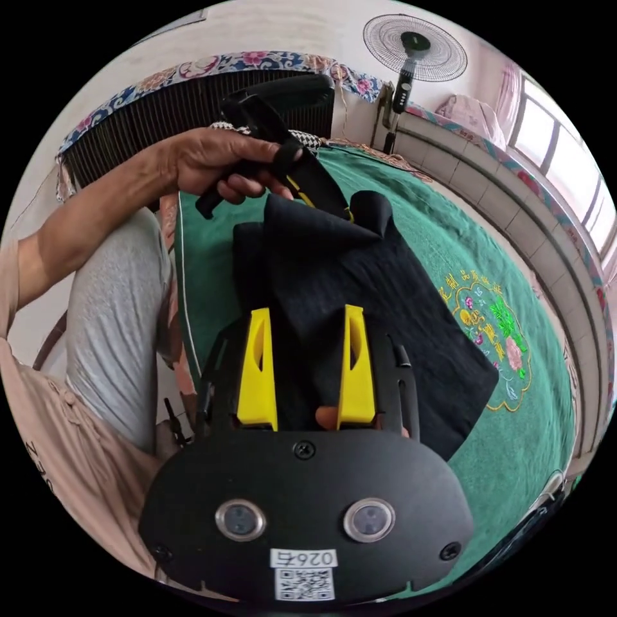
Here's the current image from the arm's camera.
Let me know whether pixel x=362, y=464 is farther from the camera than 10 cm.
no
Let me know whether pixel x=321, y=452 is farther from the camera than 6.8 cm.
no
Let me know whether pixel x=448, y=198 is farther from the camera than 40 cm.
yes
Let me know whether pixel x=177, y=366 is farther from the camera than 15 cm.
yes
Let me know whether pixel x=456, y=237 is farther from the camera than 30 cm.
yes
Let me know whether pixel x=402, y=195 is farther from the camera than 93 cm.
no
